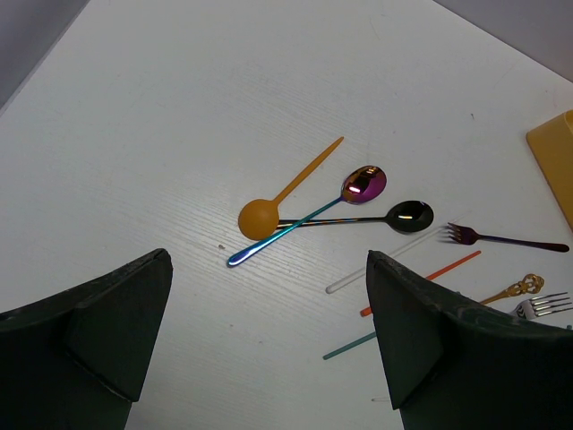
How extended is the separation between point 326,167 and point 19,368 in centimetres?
38.2

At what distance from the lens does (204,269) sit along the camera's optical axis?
1.174 feet

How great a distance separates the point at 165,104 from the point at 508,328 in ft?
1.296

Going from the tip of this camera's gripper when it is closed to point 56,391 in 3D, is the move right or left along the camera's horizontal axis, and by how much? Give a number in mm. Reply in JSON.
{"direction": "left", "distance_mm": 43}

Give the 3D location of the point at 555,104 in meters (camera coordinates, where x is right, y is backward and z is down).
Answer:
(0.442, -0.557, -0.182)

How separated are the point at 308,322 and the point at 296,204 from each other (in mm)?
129

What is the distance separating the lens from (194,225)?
366 mm

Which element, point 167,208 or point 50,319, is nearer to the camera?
point 50,319

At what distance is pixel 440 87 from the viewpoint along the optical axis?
1.644 feet

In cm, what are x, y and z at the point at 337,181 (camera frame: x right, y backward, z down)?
(6.8, -42.0, -4.4)

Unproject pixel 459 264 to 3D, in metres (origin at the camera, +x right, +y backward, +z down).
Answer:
(0.225, -0.437, 0.058)

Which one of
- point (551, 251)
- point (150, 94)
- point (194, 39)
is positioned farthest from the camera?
point (551, 251)

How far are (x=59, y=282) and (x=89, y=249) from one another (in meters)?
0.039

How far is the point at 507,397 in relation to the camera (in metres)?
0.059

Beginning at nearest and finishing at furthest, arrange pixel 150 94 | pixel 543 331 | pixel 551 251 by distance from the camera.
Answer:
1. pixel 543 331
2. pixel 150 94
3. pixel 551 251

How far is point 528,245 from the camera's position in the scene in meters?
0.471

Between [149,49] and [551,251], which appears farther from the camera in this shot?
[551,251]

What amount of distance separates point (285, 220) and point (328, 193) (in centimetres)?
6.5

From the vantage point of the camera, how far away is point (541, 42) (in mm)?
550

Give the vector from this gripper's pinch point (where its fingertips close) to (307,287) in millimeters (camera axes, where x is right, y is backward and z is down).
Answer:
(35, -231, 57)

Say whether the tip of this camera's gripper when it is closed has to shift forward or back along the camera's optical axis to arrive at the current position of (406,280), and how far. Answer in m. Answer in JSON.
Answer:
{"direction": "back", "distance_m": 0.045}

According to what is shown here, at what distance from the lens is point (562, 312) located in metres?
0.461

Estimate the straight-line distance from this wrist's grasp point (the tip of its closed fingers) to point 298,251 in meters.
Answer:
0.240

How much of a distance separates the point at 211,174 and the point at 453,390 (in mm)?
340

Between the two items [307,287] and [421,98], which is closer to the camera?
[307,287]

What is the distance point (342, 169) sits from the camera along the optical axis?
0.426m

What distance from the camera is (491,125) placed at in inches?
20.05
